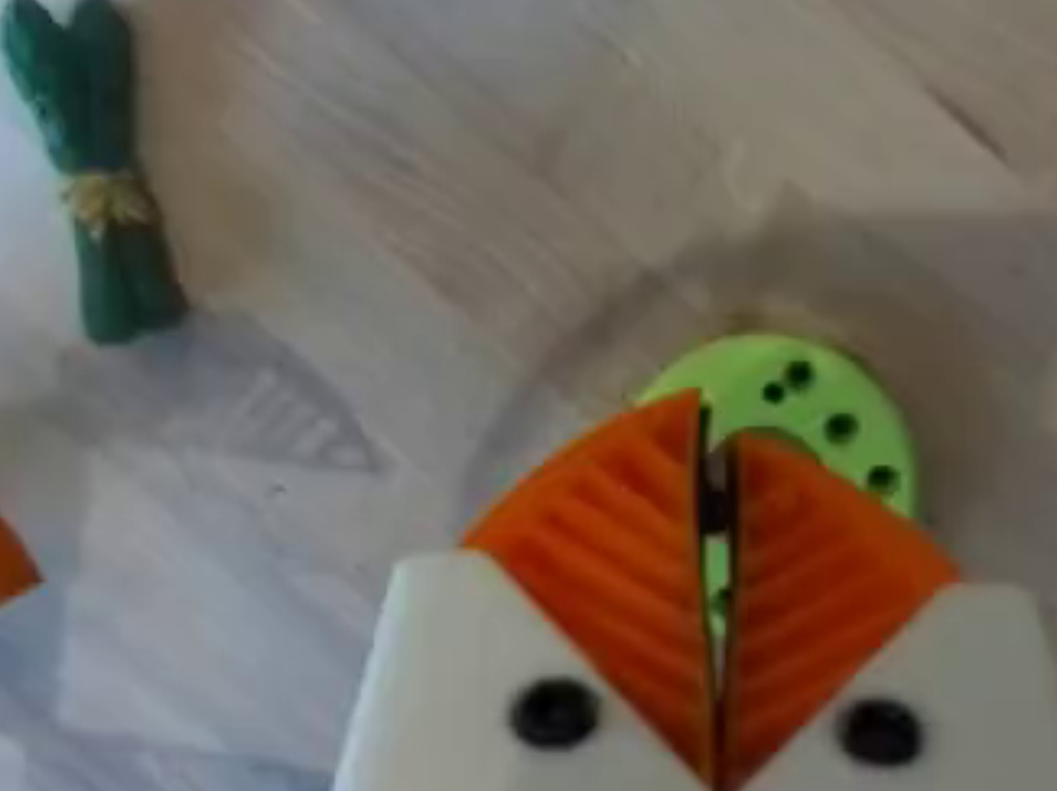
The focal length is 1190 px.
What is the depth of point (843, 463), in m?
0.34
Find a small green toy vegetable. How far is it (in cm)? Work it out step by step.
Location: (69, 60)
Opposite edges: (61, 25), (151, 331)
Span in pixels = sqrt((151 - 61)^2 + (331 - 25)^2) = 319 px
True span ≈ 8.9 cm
Distance from the camera = focal length * true span / span in pixels = 1190 * 8.9 / 319 = 33.2 cm
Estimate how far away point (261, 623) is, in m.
0.38
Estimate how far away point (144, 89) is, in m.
0.36
